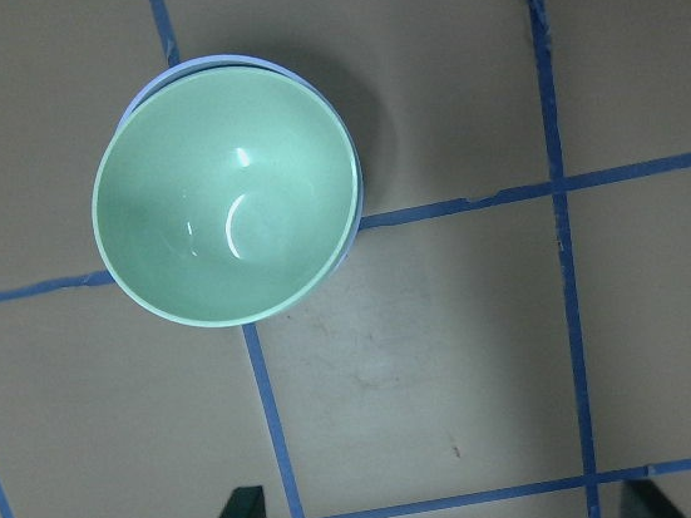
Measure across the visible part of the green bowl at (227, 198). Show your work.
Actual span ≈ 15.2 cm
Opposite edges: (93, 196), (360, 196)
Span in pixels = 360 - 93 = 267 px
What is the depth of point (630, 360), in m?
0.44
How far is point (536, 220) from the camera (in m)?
0.41
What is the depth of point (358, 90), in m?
0.39
